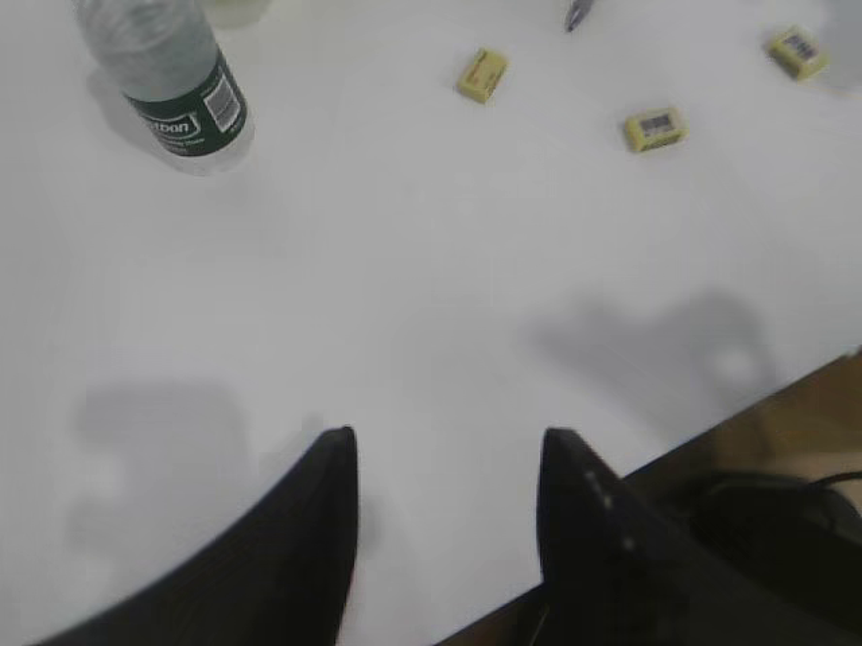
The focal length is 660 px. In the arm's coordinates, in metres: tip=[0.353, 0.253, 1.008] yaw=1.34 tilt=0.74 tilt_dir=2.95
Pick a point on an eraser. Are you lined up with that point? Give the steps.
Eraser: pixel (480, 80)
Where the gripper would land, going straight down: (452, 525)
Gap right in the image: about 0.019 m
Gap up in the image: about 0.270 m
Image right, in the arm's axes = (cos(yaw), sin(yaw)) = (cos(1.34), sin(1.34)) = (0.229, 0.973)
Image up, in the arm's axes = (-sin(yaw), cos(yaw)) = (-0.973, 0.229)
Move = gap right * image right + gap up * image up = 0.019 * (0.229, 0.973) + 0.270 * (-0.973, 0.229) = (-0.258, 0.080) m
Target = tip + move = (0.353, 0.253) + (-0.258, 0.080) = (0.095, 0.333) m
Distance to move = sqrt((-0.258)^2 + 0.080^2) = 0.270 m
Lined up (within 0.02 m)? 0.270 >= 0.02, so no
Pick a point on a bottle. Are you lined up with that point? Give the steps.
Bottle: pixel (156, 47)
Where the gripper would land, going straight down: (452, 525)
Gap right in the image: about -0.143 m
Gap up in the image: about 0.217 m
Image right, in the arm's axes = (cos(yaw), sin(yaw)) = (cos(1.34), sin(1.34)) = (0.229, 0.973)
Image up, in the arm's axes = (-sin(yaw), cos(yaw)) = (-0.973, 0.229)
Move = gap right * image right + gap up * image up = -0.143 * (0.229, 0.973) + 0.217 * (-0.973, 0.229) = (-0.244, -0.089) m
Target = tip + move = (0.353, 0.253) + (-0.244, -0.089) = (0.109, 0.164) m
Distance to move = sqrt((-0.244)^2 + (-0.089)^2) = 0.260 m
Lined up (within 0.02 m)? 0.260 >= 0.02, so no
